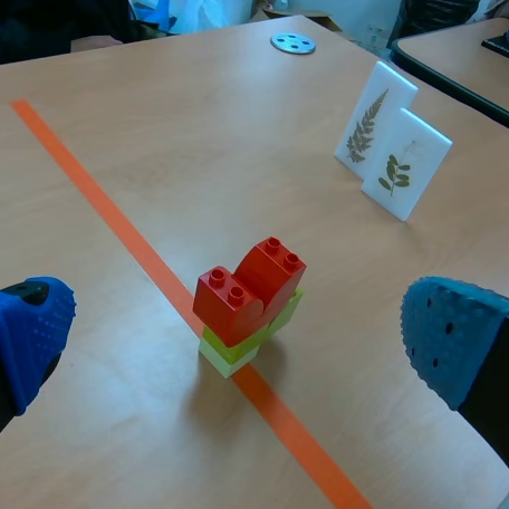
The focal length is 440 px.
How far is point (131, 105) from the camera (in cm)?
51.4
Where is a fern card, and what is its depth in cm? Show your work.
Pixel: (386, 94)
Endpoints: (345, 163), (399, 74)
Span in the image = √((399 - 345)² + (163 - 74)²) = 104 px
Physical span ≈ 10.6 cm
Depth = focal length · physical span / span in the image = 440 · 10.6 / 104 = 44.8 cm
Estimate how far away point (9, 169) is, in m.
0.420
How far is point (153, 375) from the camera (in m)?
0.308
